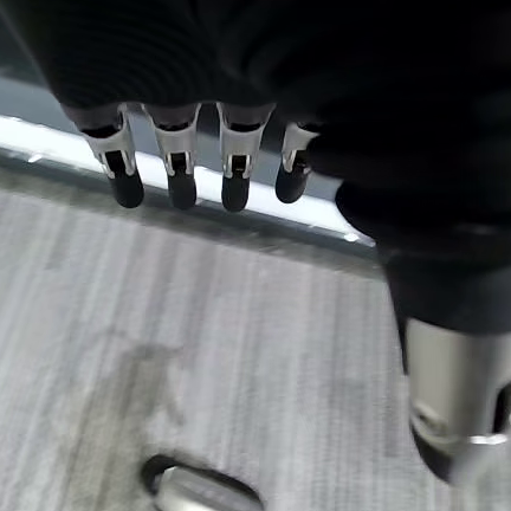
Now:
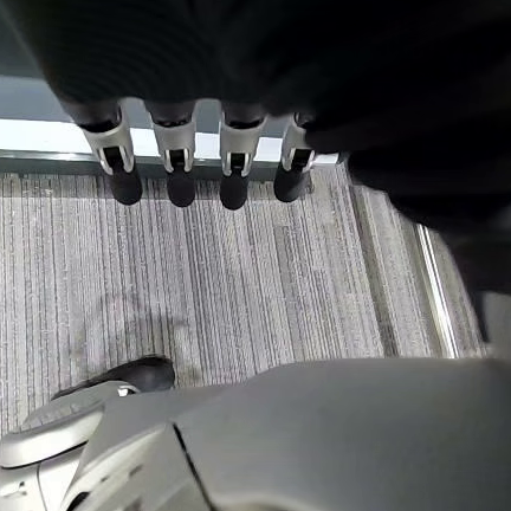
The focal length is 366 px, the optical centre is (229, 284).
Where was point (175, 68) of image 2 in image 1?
on the gripper
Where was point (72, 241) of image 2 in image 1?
[290, 302]
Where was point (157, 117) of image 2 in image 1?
on the gripper
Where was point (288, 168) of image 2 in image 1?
on the gripper
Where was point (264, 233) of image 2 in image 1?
hidden
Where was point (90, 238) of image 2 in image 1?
[304, 303]
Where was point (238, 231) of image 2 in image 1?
hidden
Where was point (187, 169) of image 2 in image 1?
on the gripper
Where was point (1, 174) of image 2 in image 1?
[249, 233]
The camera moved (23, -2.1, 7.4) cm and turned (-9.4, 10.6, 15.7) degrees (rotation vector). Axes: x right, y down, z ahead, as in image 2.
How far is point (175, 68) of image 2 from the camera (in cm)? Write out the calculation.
In image 1: it moves with the camera, so can't triangulate
Estimated depth: about 7.2 cm
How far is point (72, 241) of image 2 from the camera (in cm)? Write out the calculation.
In image 1: (290, 302)
Lens distortion: small
Corrected for the turn = (290, 302) rotated by (9.4, -10.6, -15.7) degrees = (217, 235)
Disparity in x = 217 - 72 = 145 px
Pixels from centre = 217 - 229 = -12 px
Depth = (focal length * move right - pixels from centre * move ahead) / disparity = (366 * 23 - (-12) * 7.4) / 145 = (8418 - (-88.8)) / 145 = 8506.8 / 145 = 58.7 cm
